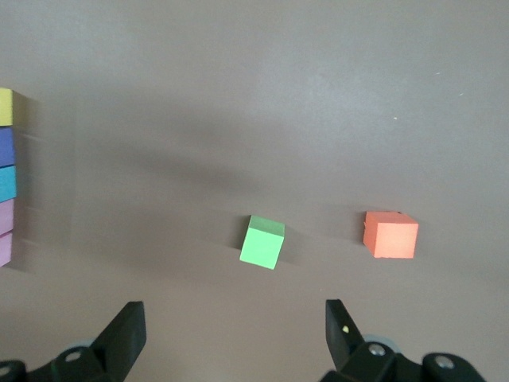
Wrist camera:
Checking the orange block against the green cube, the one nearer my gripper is the green cube.
